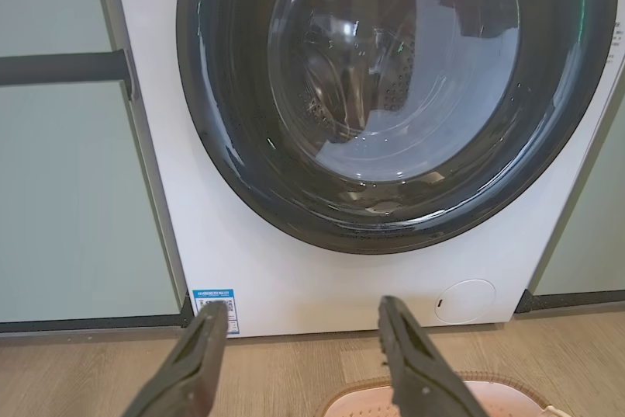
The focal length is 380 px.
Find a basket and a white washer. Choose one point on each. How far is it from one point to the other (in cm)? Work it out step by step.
Basket: at (358, 415), depth ~ 50.9 cm
White washer: at (375, 120), depth ~ 50.6 cm
Offset across the image ~ 39.5 cm
Depth offset = 50.9 - 50.6 = 0.3 cm
Straight-line distance = sqrt(offset across the image**2 + depth offset**2) = sqrt(39.5**2 + 0.3**2) = 39.5 cm
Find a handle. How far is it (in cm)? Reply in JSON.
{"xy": [551, 410], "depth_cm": 44.1}
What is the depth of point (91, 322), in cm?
68.4
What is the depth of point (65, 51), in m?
0.414
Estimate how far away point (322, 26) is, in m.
0.433
